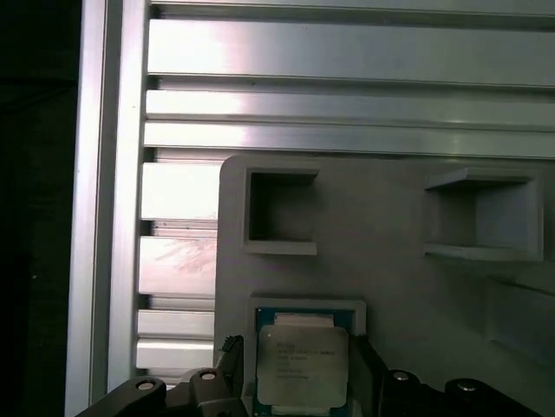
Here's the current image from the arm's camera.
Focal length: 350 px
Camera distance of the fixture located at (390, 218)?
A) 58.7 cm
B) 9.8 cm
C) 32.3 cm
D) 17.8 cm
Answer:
D)
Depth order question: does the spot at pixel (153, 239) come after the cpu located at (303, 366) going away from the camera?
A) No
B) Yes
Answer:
B)
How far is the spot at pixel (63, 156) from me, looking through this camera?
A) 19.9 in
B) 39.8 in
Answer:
B)
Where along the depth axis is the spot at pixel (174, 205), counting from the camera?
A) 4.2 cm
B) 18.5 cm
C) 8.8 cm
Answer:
B)
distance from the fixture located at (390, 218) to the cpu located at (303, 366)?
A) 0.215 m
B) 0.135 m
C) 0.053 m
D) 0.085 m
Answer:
D)
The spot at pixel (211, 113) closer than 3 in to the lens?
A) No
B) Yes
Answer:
A)
